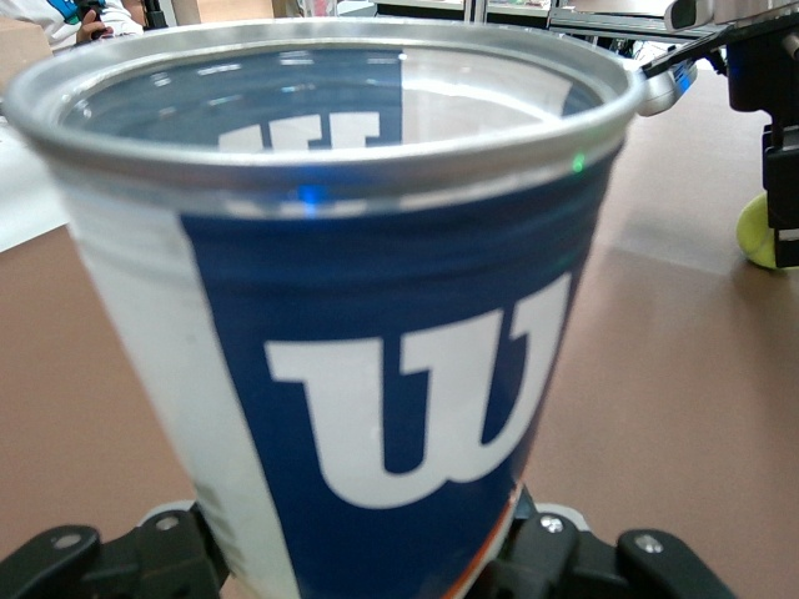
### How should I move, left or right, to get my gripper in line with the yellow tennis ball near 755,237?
right

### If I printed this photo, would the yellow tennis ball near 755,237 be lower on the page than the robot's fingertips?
no

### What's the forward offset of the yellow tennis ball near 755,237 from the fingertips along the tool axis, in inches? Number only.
8.7

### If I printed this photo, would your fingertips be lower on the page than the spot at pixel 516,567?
no

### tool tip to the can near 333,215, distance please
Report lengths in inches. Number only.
5.2

